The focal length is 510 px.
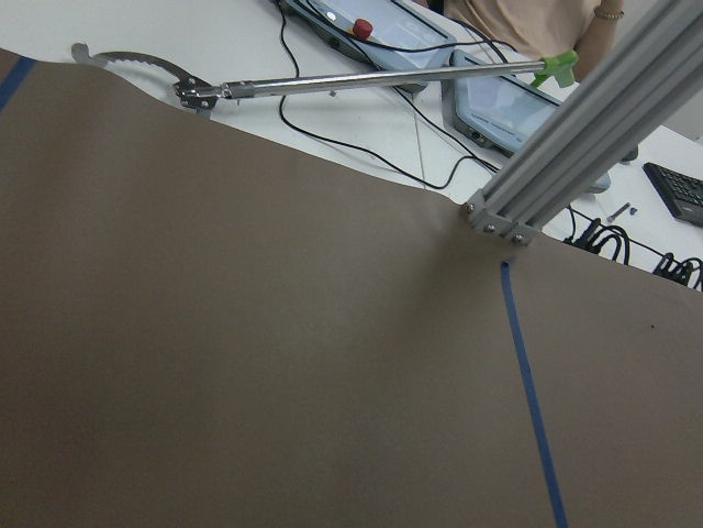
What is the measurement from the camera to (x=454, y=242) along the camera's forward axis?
443 millimetres

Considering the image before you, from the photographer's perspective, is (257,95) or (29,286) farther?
(257,95)

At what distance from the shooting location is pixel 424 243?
1.395 feet

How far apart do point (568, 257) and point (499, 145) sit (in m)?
0.313

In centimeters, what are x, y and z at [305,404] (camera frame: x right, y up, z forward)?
(-2.7, -8.0, 29.8)

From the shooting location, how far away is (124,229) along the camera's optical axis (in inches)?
12.23

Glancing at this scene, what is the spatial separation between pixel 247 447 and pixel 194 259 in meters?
0.120

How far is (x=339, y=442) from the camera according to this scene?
0.293 meters

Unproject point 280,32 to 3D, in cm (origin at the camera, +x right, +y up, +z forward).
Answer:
(-10.1, 33.2, 72.4)

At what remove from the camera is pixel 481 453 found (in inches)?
13.01

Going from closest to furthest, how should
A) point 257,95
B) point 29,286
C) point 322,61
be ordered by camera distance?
point 29,286, point 257,95, point 322,61

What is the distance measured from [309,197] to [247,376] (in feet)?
0.524

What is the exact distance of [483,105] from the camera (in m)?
0.801

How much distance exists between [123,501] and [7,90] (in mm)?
271

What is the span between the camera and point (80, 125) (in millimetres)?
341

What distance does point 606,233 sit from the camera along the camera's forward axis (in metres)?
0.696

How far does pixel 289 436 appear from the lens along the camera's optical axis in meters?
0.282

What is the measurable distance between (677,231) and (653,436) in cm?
63.9

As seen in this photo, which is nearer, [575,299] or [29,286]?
[29,286]

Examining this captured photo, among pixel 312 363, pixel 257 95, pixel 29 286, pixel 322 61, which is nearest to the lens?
pixel 29 286

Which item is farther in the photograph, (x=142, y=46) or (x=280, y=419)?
(x=142, y=46)

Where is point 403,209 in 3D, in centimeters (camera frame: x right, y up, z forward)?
(4.4, 4.9, 43.9)

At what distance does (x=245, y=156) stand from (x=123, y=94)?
0.319 ft
